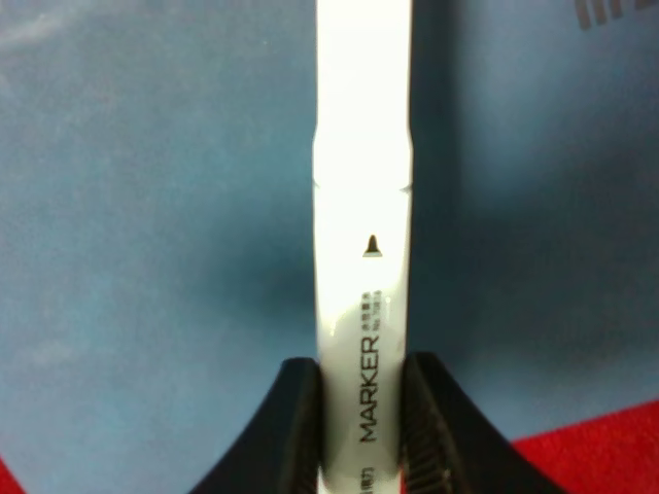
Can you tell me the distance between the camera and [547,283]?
0.526 ft

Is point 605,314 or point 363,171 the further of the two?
point 605,314

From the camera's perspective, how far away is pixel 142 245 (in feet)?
0.52

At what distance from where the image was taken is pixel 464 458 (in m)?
0.08

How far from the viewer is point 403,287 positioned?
0.339 feet

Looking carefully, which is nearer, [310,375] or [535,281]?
[310,375]

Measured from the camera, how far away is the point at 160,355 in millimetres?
170

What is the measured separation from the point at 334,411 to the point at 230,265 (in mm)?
63

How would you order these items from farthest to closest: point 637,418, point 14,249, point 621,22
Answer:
point 637,418 → point 14,249 → point 621,22

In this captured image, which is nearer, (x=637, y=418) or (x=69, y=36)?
(x=69, y=36)

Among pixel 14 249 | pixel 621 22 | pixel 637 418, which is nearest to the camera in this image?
pixel 621 22

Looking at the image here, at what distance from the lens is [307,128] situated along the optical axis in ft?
0.48

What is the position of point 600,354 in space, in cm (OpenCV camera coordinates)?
(7.2, 2.9, 16.9)

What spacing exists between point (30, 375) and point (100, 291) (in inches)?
1.32

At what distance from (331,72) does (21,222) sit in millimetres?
101

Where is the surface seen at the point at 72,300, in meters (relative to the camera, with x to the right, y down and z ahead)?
(-0.067, 0.015, 0.164)

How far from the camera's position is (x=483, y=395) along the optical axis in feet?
0.57

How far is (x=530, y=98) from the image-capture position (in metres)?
0.14

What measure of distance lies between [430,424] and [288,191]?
0.254ft

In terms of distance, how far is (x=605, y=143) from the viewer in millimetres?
148

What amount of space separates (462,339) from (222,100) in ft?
0.28

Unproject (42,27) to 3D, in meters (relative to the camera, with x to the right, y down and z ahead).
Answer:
(-0.064, -0.048, 0.140)

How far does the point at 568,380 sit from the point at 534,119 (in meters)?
0.07
